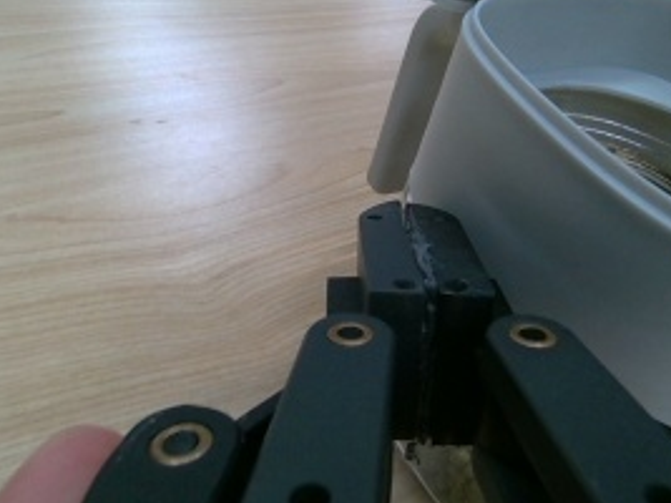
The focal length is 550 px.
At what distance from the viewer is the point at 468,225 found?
0.339 feet

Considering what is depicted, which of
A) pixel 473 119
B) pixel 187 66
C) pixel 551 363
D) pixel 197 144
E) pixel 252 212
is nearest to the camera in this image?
pixel 551 363

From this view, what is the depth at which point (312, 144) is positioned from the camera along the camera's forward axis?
0.748 ft

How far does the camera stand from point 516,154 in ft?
0.279

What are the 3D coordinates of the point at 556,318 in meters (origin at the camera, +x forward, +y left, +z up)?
(0.090, -0.037, -0.011)

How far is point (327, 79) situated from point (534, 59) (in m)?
0.142

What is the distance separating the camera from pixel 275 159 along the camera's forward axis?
0.716ft

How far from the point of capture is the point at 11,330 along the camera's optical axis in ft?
0.505

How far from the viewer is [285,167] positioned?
0.216 meters

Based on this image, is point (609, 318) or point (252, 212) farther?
point (252, 212)

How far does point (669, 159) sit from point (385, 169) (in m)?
0.082

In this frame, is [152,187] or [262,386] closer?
[262,386]

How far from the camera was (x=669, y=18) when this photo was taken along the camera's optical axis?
0.135 metres

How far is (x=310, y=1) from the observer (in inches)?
12.76

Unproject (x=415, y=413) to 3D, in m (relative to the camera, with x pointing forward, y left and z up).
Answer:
(0.086, -0.013, -0.026)

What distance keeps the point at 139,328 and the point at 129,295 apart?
0.013 metres

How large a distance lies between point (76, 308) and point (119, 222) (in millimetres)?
36

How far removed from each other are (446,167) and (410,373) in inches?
1.68

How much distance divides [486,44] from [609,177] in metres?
0.031

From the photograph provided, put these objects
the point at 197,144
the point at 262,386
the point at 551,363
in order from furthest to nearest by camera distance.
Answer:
the point at 197,144 > the point at 262,386 > the point at 551,363

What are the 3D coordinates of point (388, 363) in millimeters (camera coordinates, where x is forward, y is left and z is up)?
(69, -7, -14)

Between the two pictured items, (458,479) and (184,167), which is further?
(184,167)

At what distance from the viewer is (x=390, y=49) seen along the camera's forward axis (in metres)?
0.297
